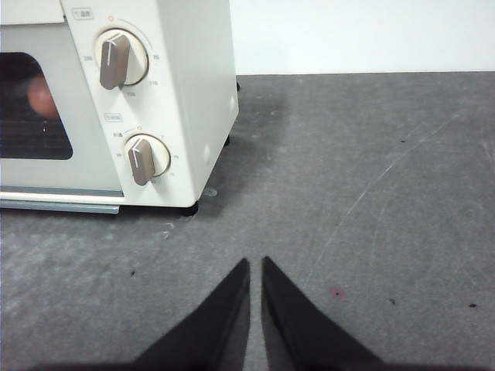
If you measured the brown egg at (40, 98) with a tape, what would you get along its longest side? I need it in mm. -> around 32 mm
